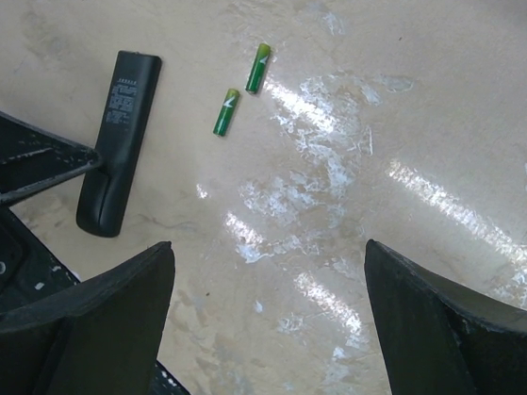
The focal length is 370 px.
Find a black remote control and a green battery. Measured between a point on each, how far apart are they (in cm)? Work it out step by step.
Black remote control: pixel (107, 184), depth ≈ 35.4 cm
Green battery: pixel (258, 69), depth ≈ 32.7 cm
Difference across the image ≈ 17.7 cm
Depth difference = 35.4 − 32.7 = 2.7 cm
Total distance = √(difference across the image² + depth difference²) = √(17.7² + 2.7²) = 17.9 cm
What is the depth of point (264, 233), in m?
0.326
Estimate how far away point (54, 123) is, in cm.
40.1
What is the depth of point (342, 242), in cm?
30.6
